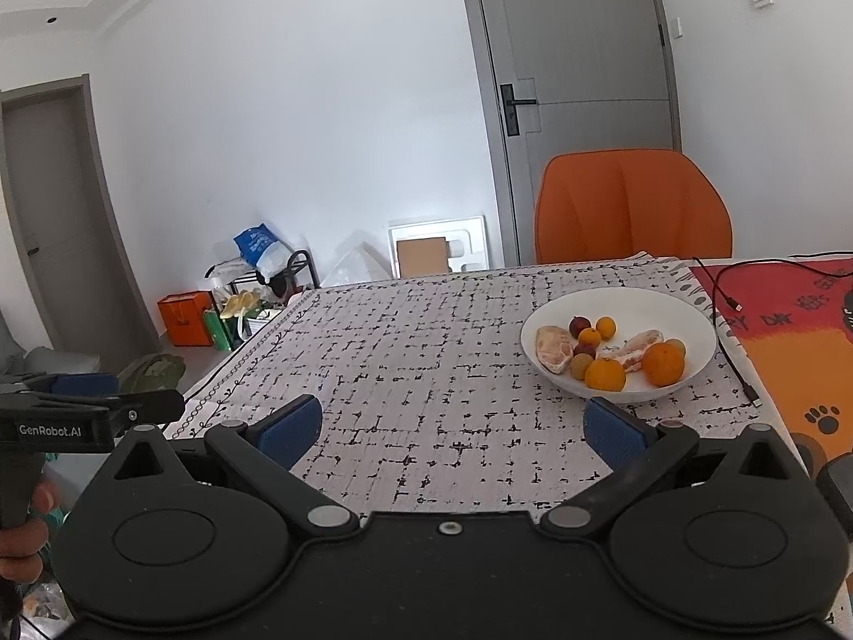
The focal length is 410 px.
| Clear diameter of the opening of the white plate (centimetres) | 18.6 centimeters |
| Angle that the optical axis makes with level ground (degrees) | 27 deg |
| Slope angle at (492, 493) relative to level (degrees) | 0 deg |
